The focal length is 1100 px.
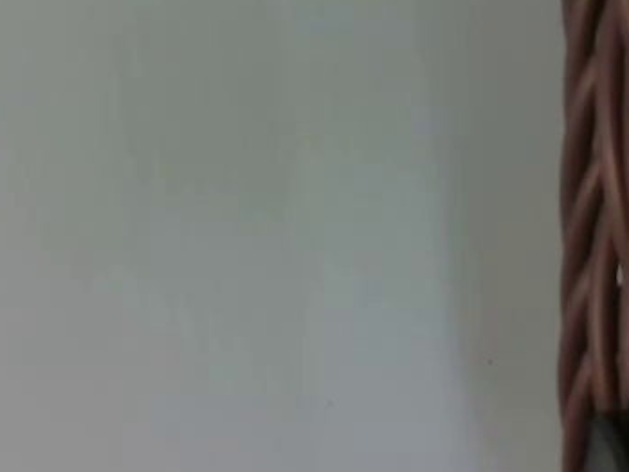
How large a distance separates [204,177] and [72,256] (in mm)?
33

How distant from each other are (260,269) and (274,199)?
16 mm

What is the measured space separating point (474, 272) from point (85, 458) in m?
0.100

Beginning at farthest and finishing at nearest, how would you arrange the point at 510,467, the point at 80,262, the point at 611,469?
1. the point at 510,467
2. the point at 80,262
3. the point at 611,469

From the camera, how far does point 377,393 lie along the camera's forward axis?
25.9cm

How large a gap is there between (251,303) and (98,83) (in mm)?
58

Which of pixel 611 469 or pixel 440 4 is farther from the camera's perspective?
pixel 440 4

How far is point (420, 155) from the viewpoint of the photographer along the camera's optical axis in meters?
0.257

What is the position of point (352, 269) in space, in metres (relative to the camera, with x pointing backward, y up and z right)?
(-0.253, -0.008, 0.009)

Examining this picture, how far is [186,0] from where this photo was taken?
232 mm

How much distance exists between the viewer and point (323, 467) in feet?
0.837

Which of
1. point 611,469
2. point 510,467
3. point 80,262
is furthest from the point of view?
point 510,467

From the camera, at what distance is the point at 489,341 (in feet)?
0.885

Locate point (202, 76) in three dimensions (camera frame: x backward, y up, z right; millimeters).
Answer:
(-235, 34, -24)

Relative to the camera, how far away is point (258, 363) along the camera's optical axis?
24.6 centimetres

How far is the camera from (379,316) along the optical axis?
0.844ft

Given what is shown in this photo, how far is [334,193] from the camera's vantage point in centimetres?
24.9

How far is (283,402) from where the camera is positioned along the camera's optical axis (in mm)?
249

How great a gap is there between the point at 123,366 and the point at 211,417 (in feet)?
0.076

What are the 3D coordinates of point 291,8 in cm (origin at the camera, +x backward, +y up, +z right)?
(-24.1, 5.0, -0.5)

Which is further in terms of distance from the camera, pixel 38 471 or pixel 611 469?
pixel 38 471

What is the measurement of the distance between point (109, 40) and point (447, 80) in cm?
8.0
